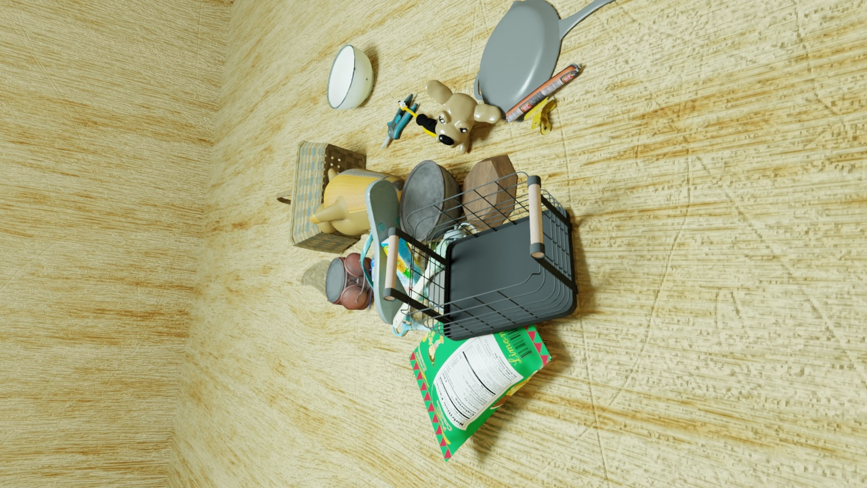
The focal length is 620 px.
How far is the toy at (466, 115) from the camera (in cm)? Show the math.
Edges: (426, 86), (501, 119)
True size across the line of sight: about 14.0 cm
Apparent size = sqrt((501 - 426)^2 + (119 - 86)^2) = 82 px
Depth = focal length * true size / apparent size = 620 * 14.0 / 82 = 105.9 cm
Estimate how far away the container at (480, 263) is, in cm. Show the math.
Edges: (381, 290), (572, 240)
True size across the line of sight: about 26.7 cm
Apparent size = sqrt((572 - 381)^2 + (290 - 240)^2) = 197 px
Depth = focal length * true size / apparent size = 620 * 26.7 / 197 = 84.0 cm
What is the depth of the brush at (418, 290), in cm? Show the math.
Edges: (450, 240), (394, 331)
True size across the line of sight: about 18.5 cm
Apparent size = sqrt((450 - 394)^2 + (331 - 240)^2) = 107 px
Depth = focal length * true size / apparent size = 620 * 18.5 / 107 = 107.2 cm
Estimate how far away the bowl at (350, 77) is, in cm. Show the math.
Edges: (350, 44), (350, 109)
True size across the line of sight: about 15.4 cm
Apparent size = 109 - 44 = 65 px
Depth = focal length * true size / apparent size = 620 * 15.4 / 65 = 146.9 cm
